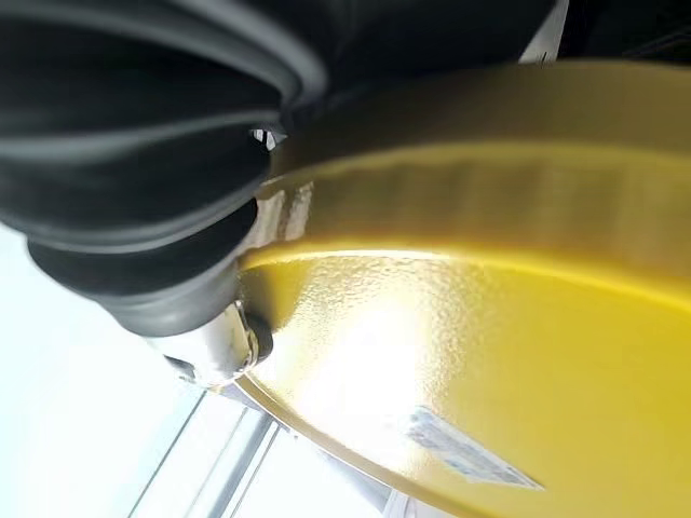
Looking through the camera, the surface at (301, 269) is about 10.2 cm away.
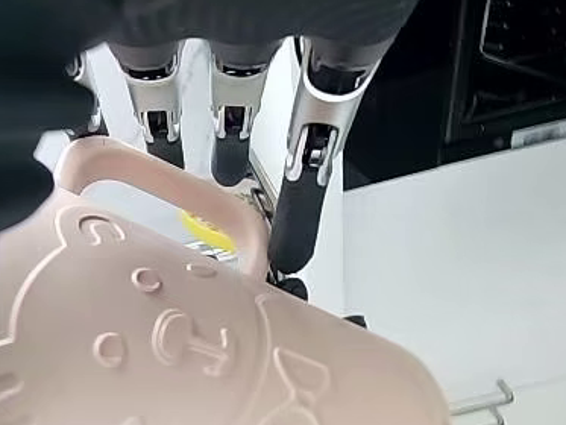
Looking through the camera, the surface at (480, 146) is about 54.6 cm away.
